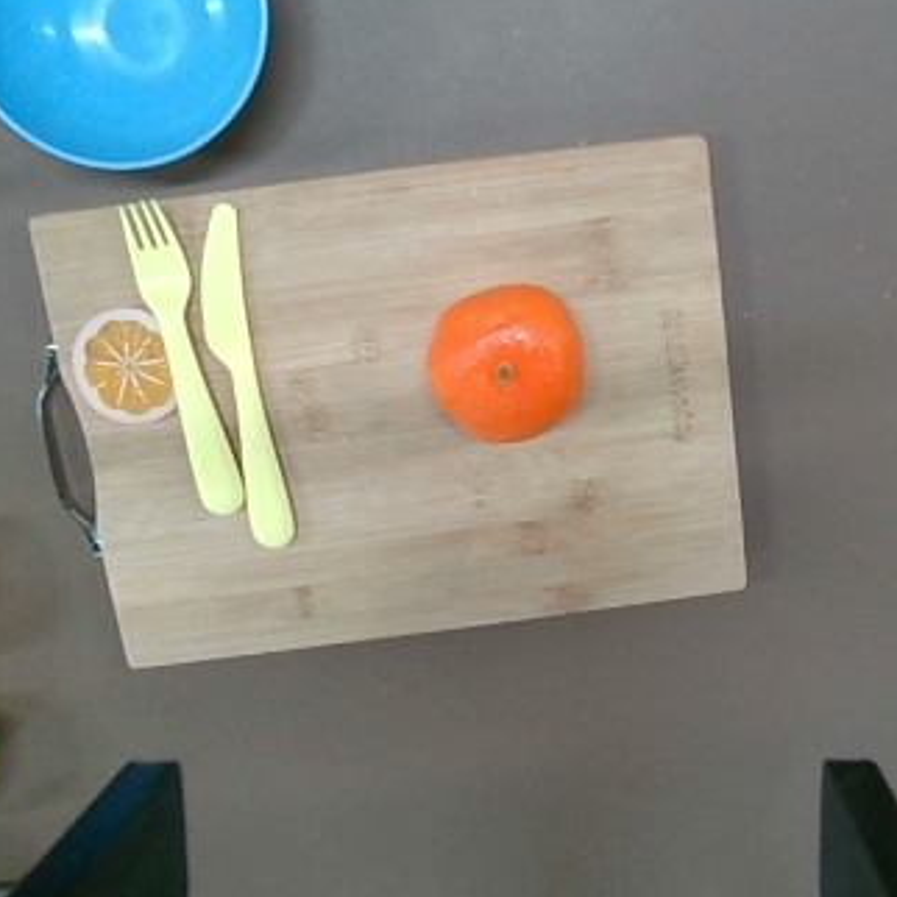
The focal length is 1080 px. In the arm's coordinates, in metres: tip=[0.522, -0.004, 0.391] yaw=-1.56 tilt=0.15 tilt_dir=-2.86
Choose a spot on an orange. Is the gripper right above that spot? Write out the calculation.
Orange: pixel (505, 349)
Going straight down, the gripper lands at: (520, 345)
Gap right in the image ~ -0.006 m
Gap up in the image ~ -0.001 m
Image right, in the arm's axes = (cos(yaw), sin(yaw)) = (cos(-1.56), sin(-1.56)) = (0.011, -1.000)
Image up, in the arm's axes = (-sin(yaw), cos(yaw)) = (1.000, 0.011)
Move = gap right * image right + gap up * image up = -0.006 * (0.011, -1.000) + (-0.001) * (1.000, 0.011) = (-0.001, 0.006) m
Target = tip + move = (0.522, -0.004) + (-0.001, 0.006) = (0.521, 0.002) m
Distance to move = sqrt((-0.001)**2 + 0.006**2) = 0.006 m
Lined up (within 0.02 m)? 0.006 < 0.02, so yes
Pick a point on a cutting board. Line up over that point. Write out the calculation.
Cutting board: pixel (433, 530)
Going straight down, the gripper lands at: (520, 345)
Gap right in the image ~ -0.048 m
Gap up in the image ~ -0.105 m
Image right, in the arm's axes = (cos(yaw), sin(yaw)) = (cos(-1.56), sin(-1.56)) = (0.011, -1.000)
Image up, in the arm's axes = (-sin(yaw), cos(yaw)) = (1.000, 0.011)
Move = gap right * image right + gap up * image up = -0.048 * (0.011, -1.000) + (-0.105) * (1.000, 0.011) = (-0.106, 0.047) m
Target = tip + move = (0.522, -0.004) + (-0.106, 0.047) = (0.416, 0.043) m
Distance to move = sqrt((-0.106)**2 + 0.047**2) = 0.116 m
Lined up already (within 0.02 m)? 0.116 >= 0.02, so no
